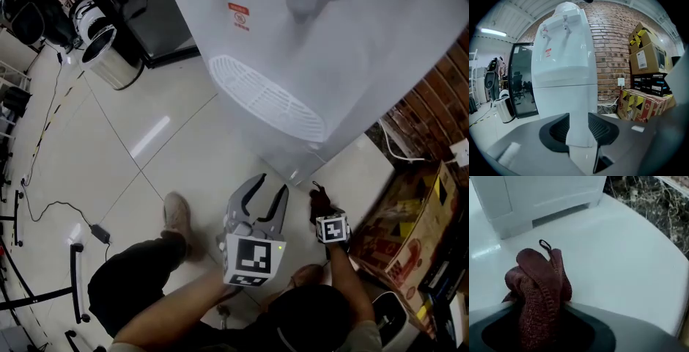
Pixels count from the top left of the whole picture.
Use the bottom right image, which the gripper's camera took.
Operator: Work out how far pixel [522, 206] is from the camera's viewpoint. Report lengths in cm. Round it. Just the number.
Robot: 13
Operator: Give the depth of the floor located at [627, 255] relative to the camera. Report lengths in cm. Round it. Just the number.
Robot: 21
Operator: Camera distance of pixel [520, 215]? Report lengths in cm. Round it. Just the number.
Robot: 14
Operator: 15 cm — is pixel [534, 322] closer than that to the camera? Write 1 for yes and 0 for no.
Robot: 1
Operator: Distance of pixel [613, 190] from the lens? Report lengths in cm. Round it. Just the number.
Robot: 33
